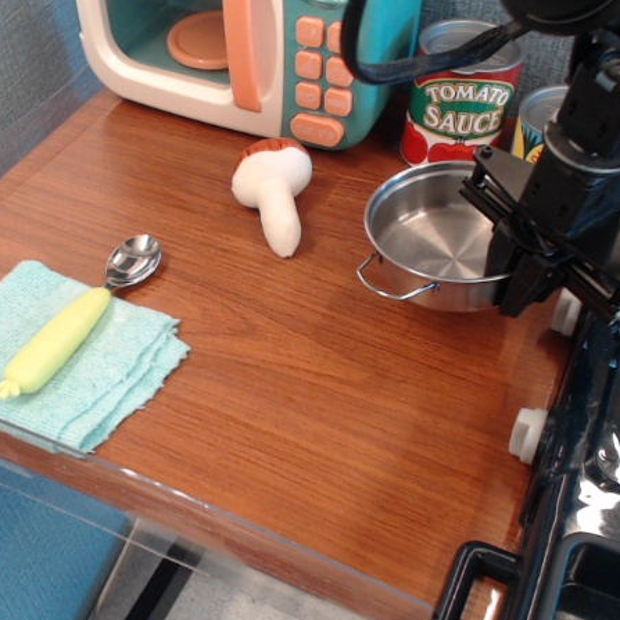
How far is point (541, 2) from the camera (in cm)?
24.6
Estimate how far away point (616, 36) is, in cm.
27.5
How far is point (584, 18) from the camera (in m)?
0.24
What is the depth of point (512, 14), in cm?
25.9
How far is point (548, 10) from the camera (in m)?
0.24
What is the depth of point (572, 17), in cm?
25.0
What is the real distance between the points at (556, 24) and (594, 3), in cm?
1.2
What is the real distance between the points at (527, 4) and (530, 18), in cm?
0.7
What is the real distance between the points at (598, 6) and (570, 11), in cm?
0.7
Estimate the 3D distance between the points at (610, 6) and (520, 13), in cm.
2.7
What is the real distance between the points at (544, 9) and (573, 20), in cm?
0.9
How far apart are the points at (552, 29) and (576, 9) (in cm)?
0.9
